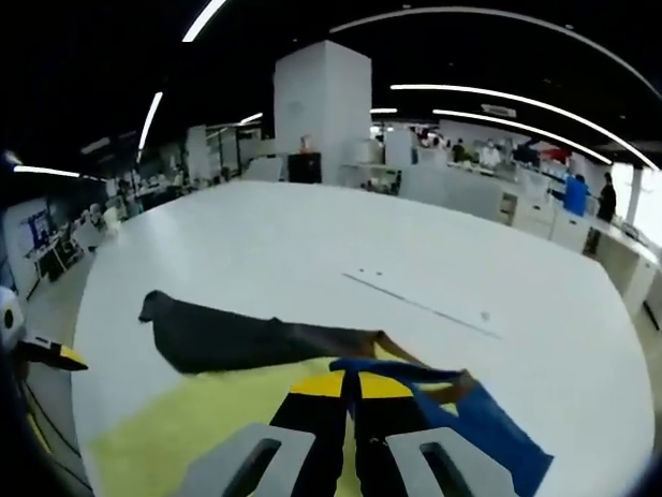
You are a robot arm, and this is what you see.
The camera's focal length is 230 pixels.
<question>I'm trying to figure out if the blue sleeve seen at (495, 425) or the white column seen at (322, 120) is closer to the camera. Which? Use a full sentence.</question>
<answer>Of the blue sleeve seen at (495, 425) and the white column seen at (322, 120), the lower depth value goes to the blue sleeve.</answer>
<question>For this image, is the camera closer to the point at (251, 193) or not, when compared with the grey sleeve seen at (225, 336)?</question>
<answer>Nope.</answer>
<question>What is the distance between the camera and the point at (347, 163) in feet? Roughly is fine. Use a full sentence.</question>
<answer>Judging by eye, the point at (347, 163) is 9 ft from the camera.</answer>
